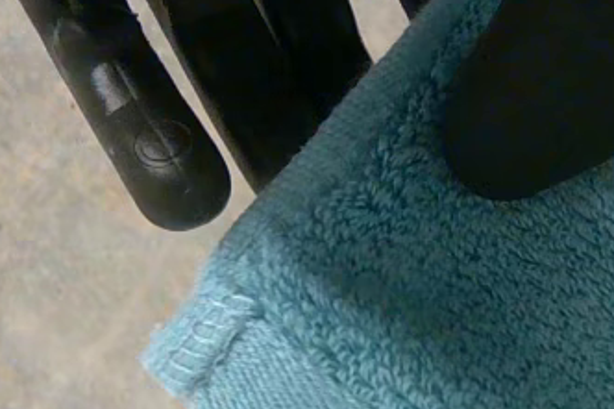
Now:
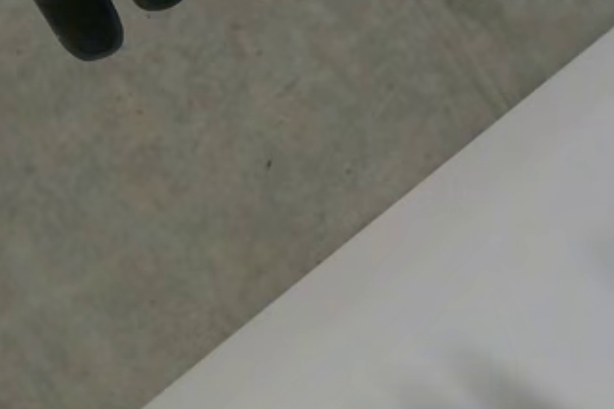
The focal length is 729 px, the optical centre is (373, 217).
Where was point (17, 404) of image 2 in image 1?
out of view
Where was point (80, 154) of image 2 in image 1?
[51, 187]
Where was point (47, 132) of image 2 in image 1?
[1, 173]
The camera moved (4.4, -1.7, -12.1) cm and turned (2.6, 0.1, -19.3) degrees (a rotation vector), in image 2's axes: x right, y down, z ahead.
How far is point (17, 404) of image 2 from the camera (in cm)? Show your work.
Same point in image 1: out of view, so can't triangulate
Depth by eye ≈ 62.1 cm
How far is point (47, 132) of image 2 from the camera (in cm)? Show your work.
Same point in image 1: (1, 173)
Lens distortion: small
With the camera's turn undone = (1, 173) rotated by (-2.6, -0.1, 19.3) degrees = (31, 85)
Parallax in y = 85 − 132 = -47 px
Pixels from centre = 85 − 217 = -132 px
Depth = (focal length × move down − pixels from centre × move ahead) ÷ parallax = (729 × (-1.7) − (-132) × (-12.1)) ÷ (-47) = (-1239.3 − 1597.2) ÷ (-47) = -2836.5 ÷ (-47) = 60.4 cm
